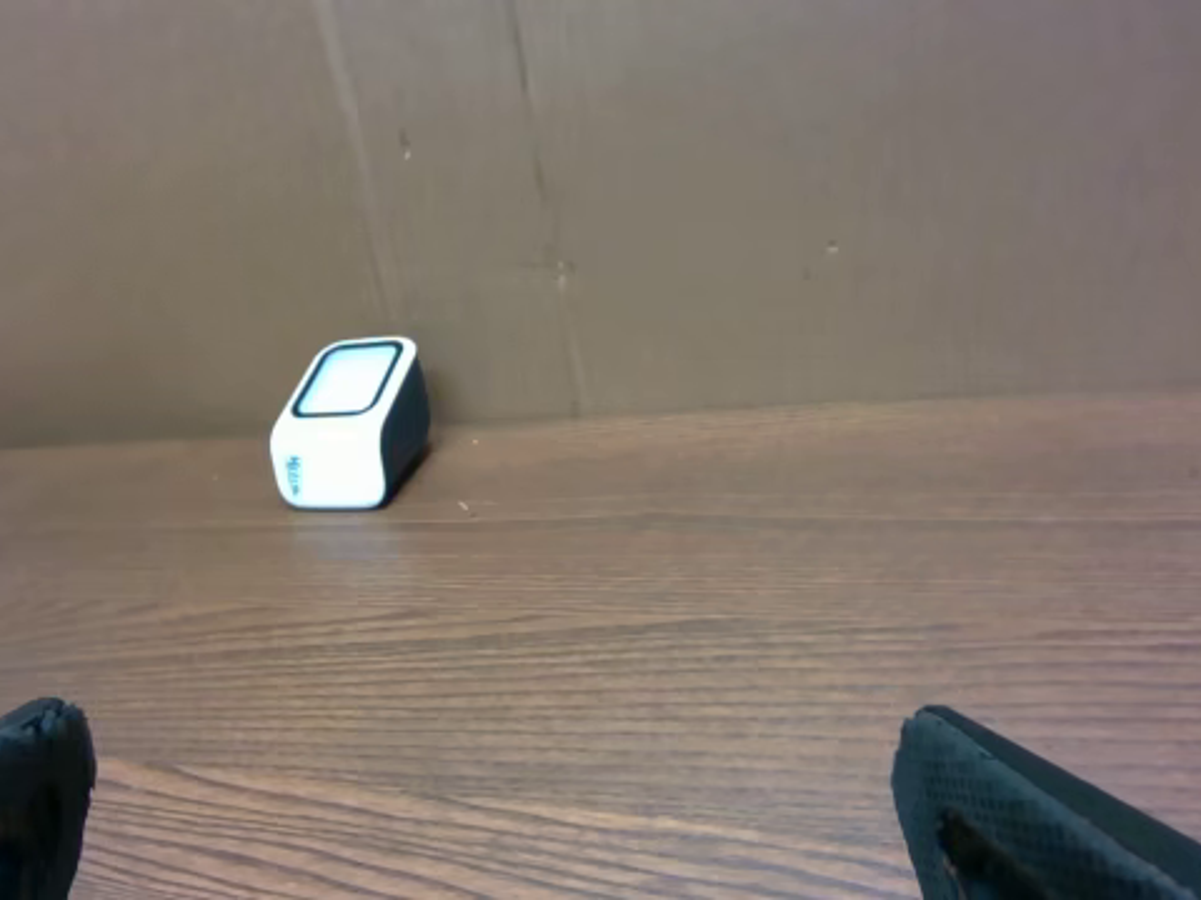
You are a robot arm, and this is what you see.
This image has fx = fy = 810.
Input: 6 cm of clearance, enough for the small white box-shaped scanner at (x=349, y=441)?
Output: nope
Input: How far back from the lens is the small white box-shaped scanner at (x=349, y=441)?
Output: approximately 56 cm
